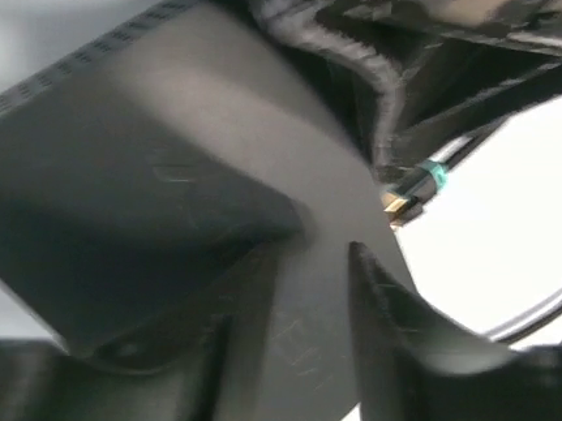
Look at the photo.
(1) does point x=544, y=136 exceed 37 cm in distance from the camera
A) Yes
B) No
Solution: B
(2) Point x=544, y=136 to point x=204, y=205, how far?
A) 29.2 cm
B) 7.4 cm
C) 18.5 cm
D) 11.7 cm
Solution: C
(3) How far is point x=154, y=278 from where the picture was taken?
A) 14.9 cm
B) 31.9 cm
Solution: A
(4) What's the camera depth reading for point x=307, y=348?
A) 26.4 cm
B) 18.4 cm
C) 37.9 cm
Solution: B
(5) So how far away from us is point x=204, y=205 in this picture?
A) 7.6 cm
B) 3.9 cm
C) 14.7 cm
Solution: C
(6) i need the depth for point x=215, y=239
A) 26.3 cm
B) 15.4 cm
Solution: B
